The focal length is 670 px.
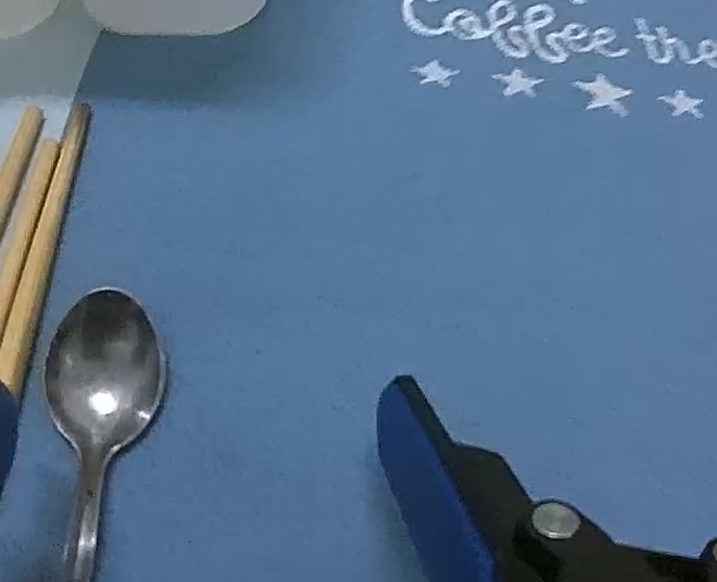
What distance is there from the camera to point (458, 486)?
0.090 metres

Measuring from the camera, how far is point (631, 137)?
189mm

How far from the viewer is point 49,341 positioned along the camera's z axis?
15.1cm

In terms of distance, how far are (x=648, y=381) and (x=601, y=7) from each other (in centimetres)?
13.8

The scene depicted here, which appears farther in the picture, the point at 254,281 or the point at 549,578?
the point at 254,281

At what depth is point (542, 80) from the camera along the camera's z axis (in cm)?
19.7

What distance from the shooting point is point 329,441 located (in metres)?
0.145

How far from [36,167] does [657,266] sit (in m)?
0.176

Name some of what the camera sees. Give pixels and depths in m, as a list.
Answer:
- darker blue mat [411, 274]: 0.165 m
- metal spoon [102, 383]: 0.141 m

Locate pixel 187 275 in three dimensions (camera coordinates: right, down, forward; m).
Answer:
(-0.042, -0.004, 0.161)

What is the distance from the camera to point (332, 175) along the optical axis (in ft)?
0.581

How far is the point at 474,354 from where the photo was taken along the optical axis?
156mm

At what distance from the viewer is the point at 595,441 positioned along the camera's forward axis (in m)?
0.147

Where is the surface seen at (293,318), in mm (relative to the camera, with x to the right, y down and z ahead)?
(-15, 7, 158)

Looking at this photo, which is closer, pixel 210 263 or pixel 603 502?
pixel 603 502

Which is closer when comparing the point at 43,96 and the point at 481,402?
the point at 481,402

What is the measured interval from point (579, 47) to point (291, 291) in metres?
0.130

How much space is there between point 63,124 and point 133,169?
3.2cm
